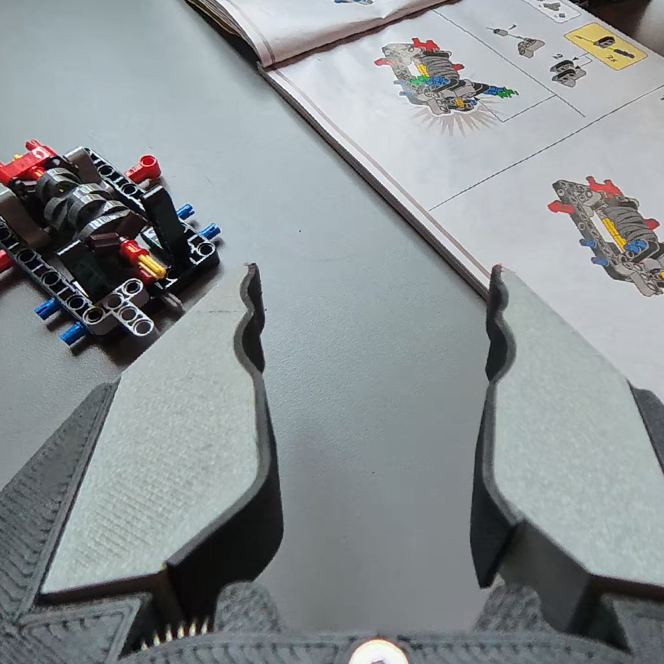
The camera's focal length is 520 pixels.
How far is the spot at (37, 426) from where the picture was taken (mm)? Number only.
186
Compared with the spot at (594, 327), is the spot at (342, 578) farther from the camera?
no
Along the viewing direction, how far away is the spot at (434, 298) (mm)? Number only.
205
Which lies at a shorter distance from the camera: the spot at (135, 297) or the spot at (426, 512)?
spot at (426, 512)
